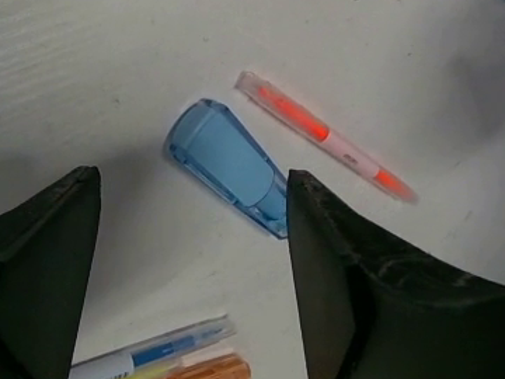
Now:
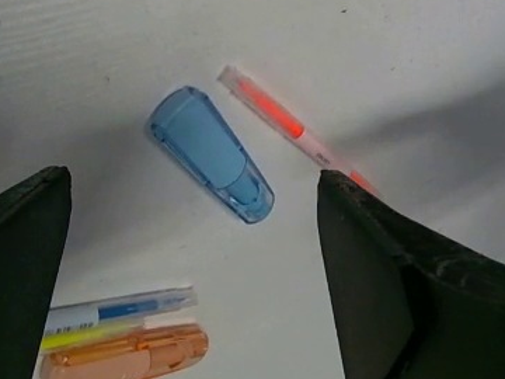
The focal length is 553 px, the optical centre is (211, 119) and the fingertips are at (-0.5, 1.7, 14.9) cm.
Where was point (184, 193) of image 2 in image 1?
[211, 215]
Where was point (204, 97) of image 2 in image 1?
[223, 109]
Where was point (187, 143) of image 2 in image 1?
[210, 162]
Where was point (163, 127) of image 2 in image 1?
[183, 147]
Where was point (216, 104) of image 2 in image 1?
[237, 115]
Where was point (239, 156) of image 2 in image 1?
[266, 168]
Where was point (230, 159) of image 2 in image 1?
[257, 172]
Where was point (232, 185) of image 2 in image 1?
[261, 201]
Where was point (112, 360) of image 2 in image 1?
out of view
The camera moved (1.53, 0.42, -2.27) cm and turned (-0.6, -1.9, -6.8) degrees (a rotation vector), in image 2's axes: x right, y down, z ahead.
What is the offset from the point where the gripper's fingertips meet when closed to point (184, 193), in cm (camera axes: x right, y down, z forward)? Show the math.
In image 1: (211, 215)
Lens distortion: small
Corrected for the turn = (211, 215) rotated by (0.6, 1.9, 6.8) degrees = (218, 209)
Parallax in x = 218 - 184 = 34 px
Pixels from centre = 218 - 211 = 7 px
Depth = (focal length · move right - pixels from centre · move ahead) / parallax = (553 · 1.53 - 7 · (-2.27)) / 34 = (846.09 - (-15.89)) / 34 = 861.98 / 34 = 25.4 cm
Right of the camera = (x - centre x) · depth / focal length = (184 - 211) · 25.4 / 553 = -1.2 cm
Down from the camera = (y - centre y) · depth / focal length = (193 - 119) · 25.4 / 553 = 3.4 cm
From the fingertips = (right, down, depth) - fingertips = (-1.2, 3.4, 25.4) - (-0.5, 1.7, 14.9) = (-0.7, 1.7, 10.5) cm
Between the fingers? no
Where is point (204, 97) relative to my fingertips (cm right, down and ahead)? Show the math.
In image 1: (223, 109)
Lens distortion: small
Corrected for the turn = (223, 109) rotated by (0.6, 1.9, 6.8) degrees = (243, 106)
Parallax in x = 243 - 204 = 39 px
Pixels from centre = 243 - 211 = 32 px
Depth = (focal length · move right - pixels from centre · move ahead) / parallax = (553 · 1.53 - 32 · (-2.27)) / 39 = (846.09 - (-72.64)) / 39 = 918.73 / 39 = 23.6 cm
Right of the camera = (x - centre x) · depth / focal length = (204 - 211) · 23.6 / 553 = -0.3 cm
Down from the camera = (y - centre y) · depth / focal length = (97 - 119) · 23.6 / 553 = -0.9 cm
From the fingertips = (right, down, depth) - fingertips = (-0.3, -0.9, 23.6) - (-0.5, 1.7, 14.9) = (0.2, -2.6, 8.7) cm
Between the fingers? no
